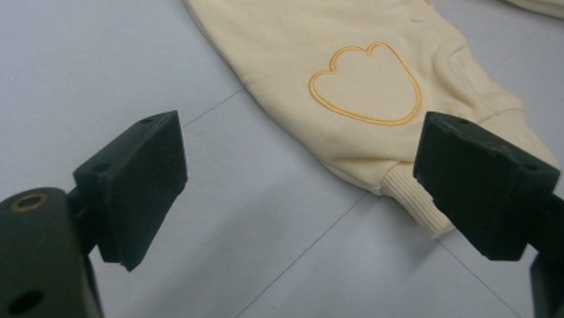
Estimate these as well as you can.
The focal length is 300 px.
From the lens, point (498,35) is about 20.9 cm away.
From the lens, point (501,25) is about 21.4 cm away.
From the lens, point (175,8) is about 20.8 cm away.
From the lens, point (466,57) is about 17.4 cm away.
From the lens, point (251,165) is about 15.6 cm away.
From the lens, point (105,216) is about 6.6 cm away.
